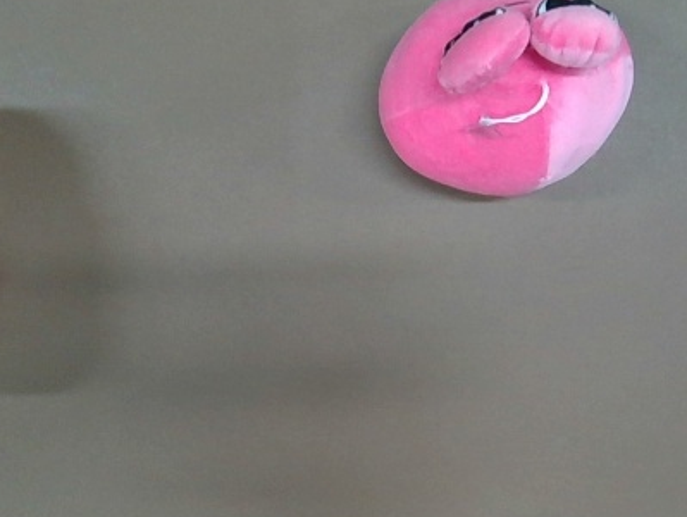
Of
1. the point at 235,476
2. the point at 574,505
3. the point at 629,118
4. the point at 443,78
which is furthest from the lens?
the point at 235,476

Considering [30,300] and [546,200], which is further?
[30,300]

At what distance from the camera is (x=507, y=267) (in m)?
0.587

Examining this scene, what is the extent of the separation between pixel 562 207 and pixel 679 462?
0.880 ft

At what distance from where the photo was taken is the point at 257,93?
1.965 ft

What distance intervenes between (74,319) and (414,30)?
0.407m

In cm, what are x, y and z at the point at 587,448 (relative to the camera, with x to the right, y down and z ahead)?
(23.1, 17.9, 59.5)

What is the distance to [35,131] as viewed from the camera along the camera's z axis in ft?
2.071

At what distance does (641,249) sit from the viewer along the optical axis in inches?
22.35

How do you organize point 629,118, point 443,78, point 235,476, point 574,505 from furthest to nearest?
point 235,476, point 574,505, point 629,118, point 443,78

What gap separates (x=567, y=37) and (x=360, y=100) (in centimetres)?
22.8

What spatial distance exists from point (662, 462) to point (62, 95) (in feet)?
2.092

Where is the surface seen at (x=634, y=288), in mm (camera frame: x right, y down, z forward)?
(261, 26, 572)

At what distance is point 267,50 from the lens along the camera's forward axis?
23.34 inches

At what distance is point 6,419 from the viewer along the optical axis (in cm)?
67.2

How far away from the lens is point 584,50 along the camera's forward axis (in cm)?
39.1

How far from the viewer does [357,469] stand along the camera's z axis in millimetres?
630

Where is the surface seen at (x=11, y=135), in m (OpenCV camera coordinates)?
(-0.292, -0.107, 0.634)

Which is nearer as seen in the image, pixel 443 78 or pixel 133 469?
pixel 443 78

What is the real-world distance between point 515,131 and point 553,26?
0.075 metres

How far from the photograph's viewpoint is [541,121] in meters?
0.440

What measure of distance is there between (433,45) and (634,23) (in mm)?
211

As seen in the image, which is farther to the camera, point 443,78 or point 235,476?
point 235,476
